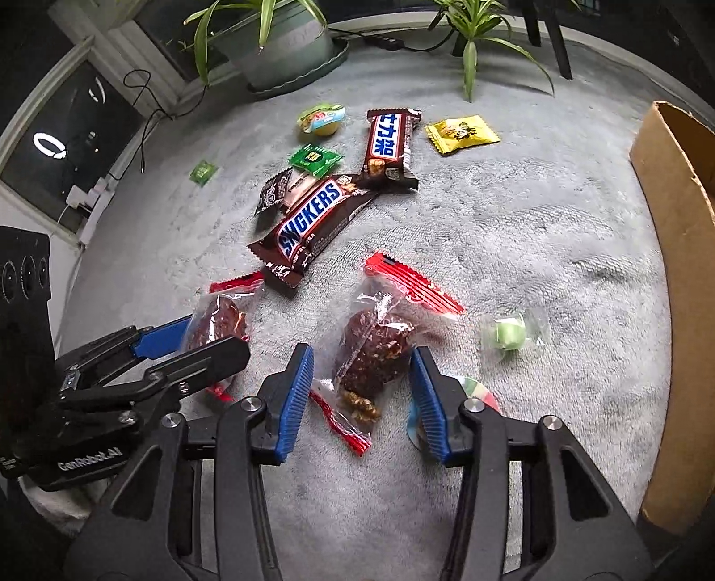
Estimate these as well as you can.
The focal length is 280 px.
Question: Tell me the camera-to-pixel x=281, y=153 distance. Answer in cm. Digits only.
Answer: 21.9

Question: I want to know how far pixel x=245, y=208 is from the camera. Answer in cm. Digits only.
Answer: 20.6

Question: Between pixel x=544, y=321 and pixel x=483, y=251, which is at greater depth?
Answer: pixel x=483, y=251

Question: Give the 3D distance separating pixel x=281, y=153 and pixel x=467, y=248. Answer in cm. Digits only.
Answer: 17.7

